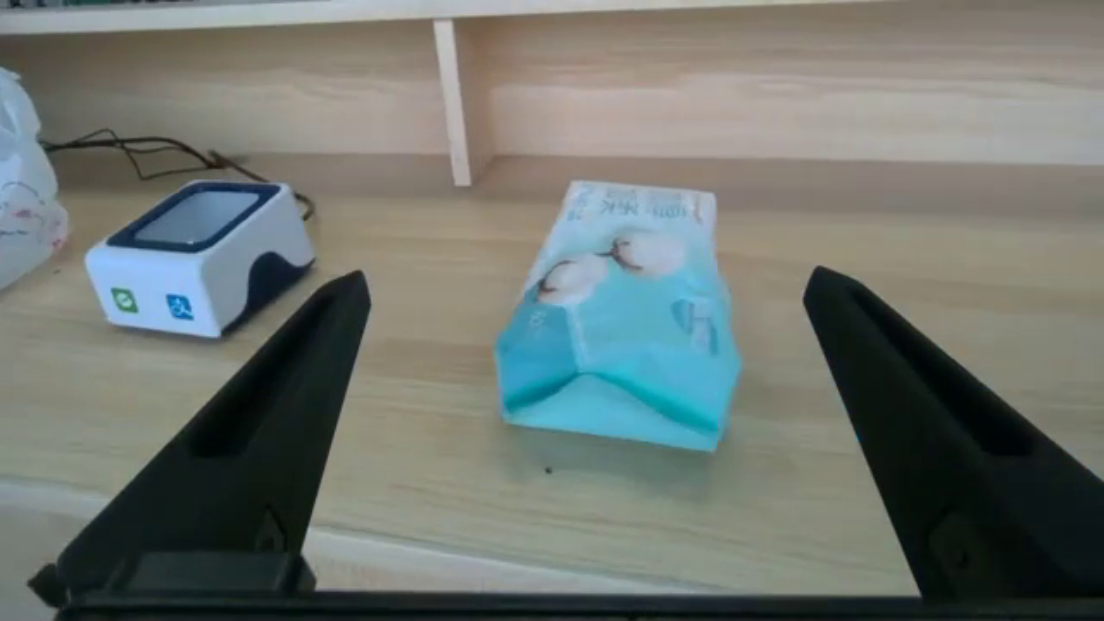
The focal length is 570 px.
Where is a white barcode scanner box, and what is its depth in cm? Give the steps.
Pixel: (190, 269)
Endpoints: (111, 321), (294, 200)
Apparent size = sqrt((294 - 111)^2 + (321 - 200)^2) = 219 px
Physical size: about 14.6 cm
Depth = focal length * physical size / apparent size = 570 * 14.6 / 219 = 38.0 cm
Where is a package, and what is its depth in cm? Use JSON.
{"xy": [614, 351], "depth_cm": 24.9}
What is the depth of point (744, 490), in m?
0.251
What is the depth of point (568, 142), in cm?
62.2
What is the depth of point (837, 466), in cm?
25.8
